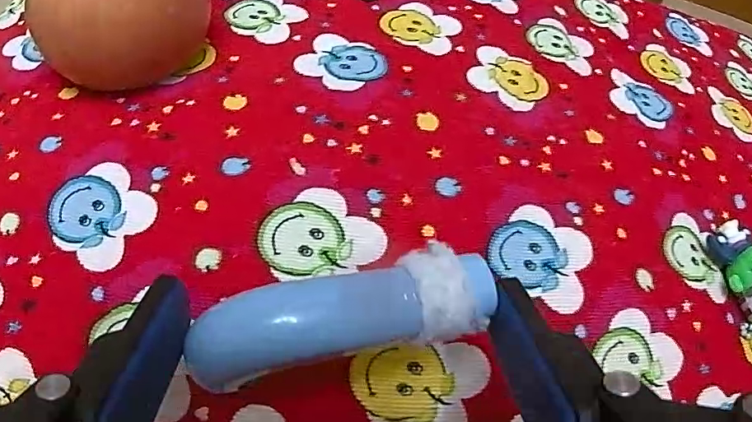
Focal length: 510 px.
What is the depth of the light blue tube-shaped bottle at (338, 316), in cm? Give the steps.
Actual size ~ 1.7 cm
Edge pixels: (328, 276), (348, 354)
Apparent size = sqrt((348 - 328)**2 + (354 - 276)**2) = 81 px
Depth = focal length * actual size / apparent size = 510 * 1.7 / 81 = 10.7 cm
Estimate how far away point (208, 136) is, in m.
0.18
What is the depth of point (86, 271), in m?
0.14
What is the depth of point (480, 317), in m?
0.10
